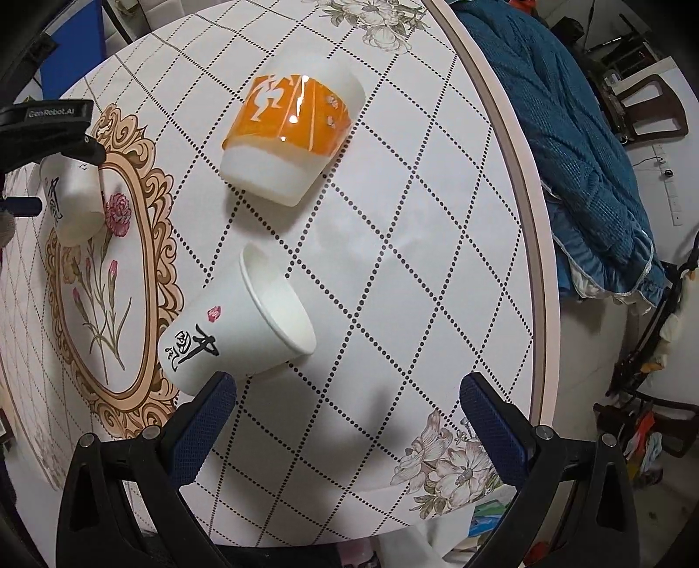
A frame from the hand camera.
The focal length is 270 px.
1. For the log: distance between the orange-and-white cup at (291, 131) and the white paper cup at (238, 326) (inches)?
4.0 inches
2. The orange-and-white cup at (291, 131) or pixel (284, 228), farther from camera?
pixel (284, 228)
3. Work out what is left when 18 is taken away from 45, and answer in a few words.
27 is left
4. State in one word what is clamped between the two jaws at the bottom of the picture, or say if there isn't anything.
Nothing
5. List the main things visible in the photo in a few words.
Cups, patterned tabletop, blue quilted fabric, chairs, gripper jaws
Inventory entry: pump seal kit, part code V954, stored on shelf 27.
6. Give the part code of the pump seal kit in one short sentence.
The part code of the pump seal kit is V954.
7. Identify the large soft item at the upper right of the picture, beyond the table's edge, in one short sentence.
It is a piece of blue quilted fabric, like a quilt.
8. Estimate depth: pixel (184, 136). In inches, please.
6.5 inches
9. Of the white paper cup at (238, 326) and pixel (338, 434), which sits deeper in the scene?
pixel (338, 434)
